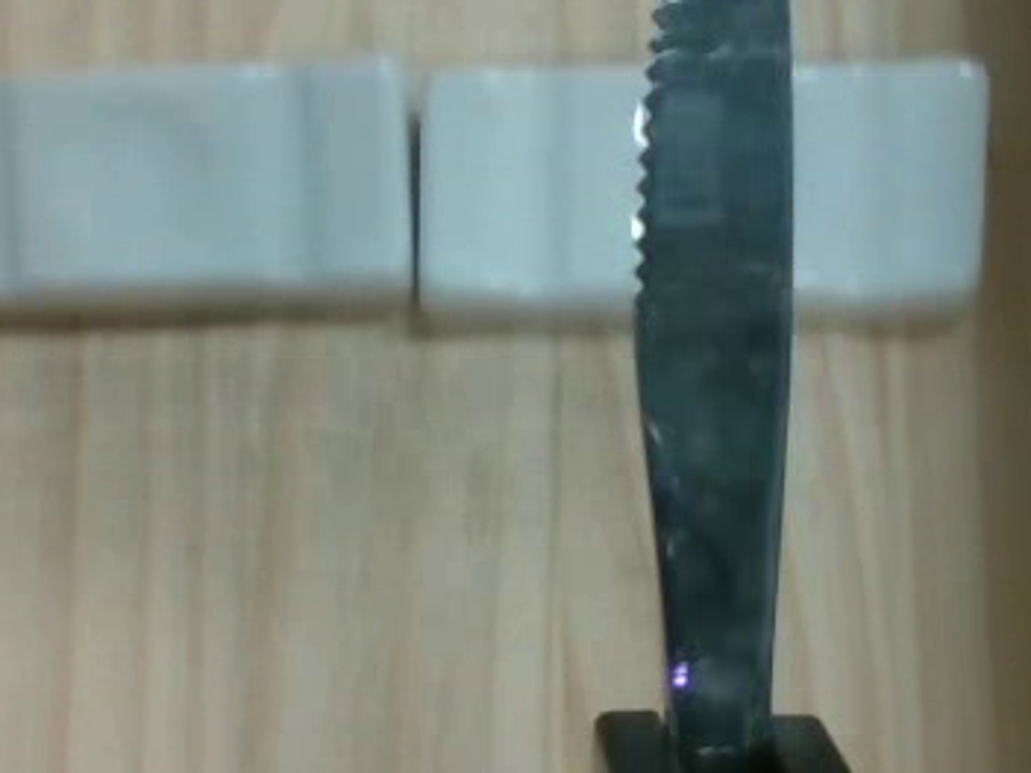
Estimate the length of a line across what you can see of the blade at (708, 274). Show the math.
Actual size ≈ 1.4 cm
Edge pixels: (641, 274), (791, 274)
Size in pixels = 791 − 641 = 150 px
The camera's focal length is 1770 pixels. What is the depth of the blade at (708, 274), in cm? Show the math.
Depth = focal length × actual size / size in pixels = 1770 × 1.4 / 150 = 16.5 cm
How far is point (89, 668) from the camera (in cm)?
36.3
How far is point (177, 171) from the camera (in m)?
0.36
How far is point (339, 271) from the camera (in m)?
0.36
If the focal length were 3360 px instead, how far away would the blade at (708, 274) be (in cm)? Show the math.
Depth = focal length × actual size / size in pixels = 3360 × 1.4 / 150 = 31.4 cm
